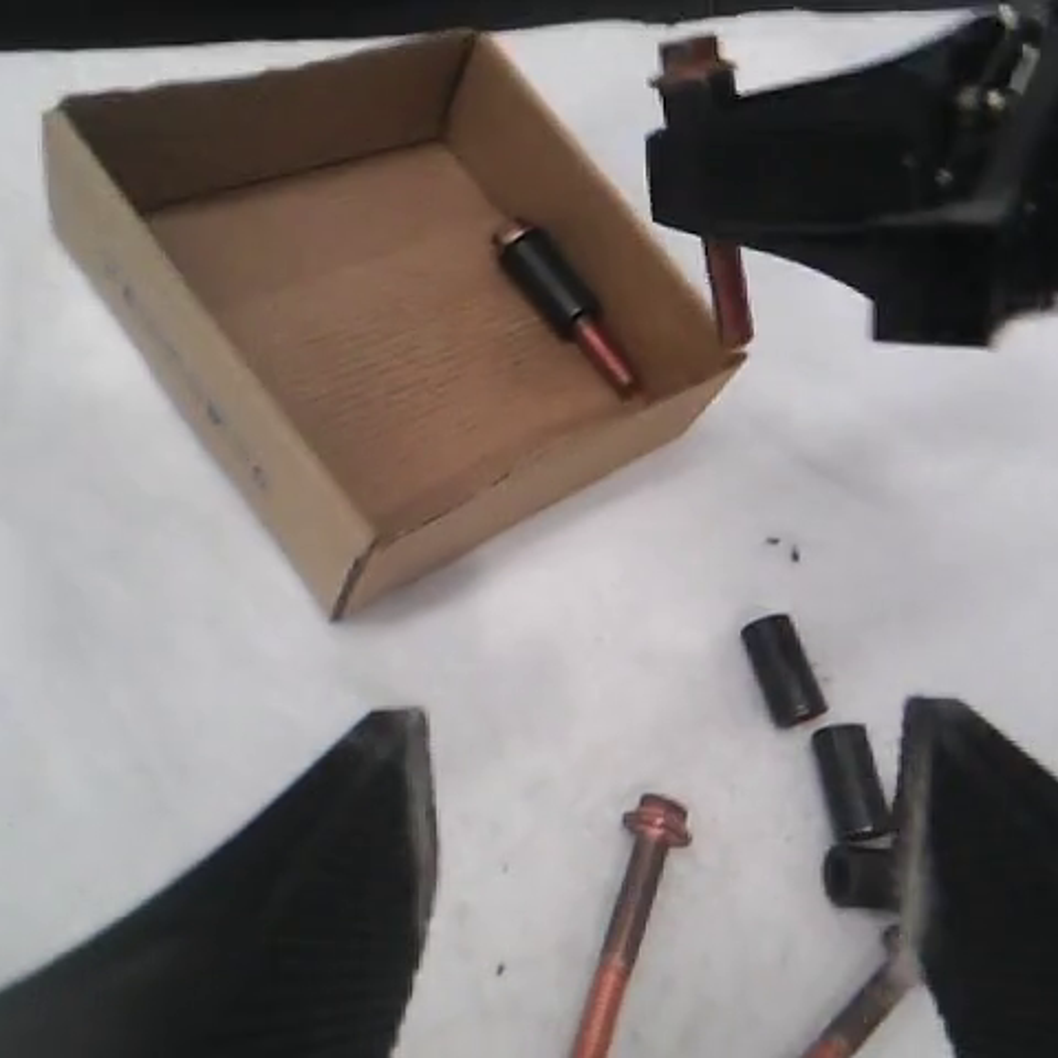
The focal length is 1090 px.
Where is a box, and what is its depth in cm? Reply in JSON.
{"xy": [192, 355], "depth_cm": 28.8}
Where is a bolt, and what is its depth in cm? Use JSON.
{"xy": [627, 929], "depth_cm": 29.0}
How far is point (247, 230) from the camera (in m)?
0.358
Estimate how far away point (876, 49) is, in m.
0.572
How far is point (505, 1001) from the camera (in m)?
0.277
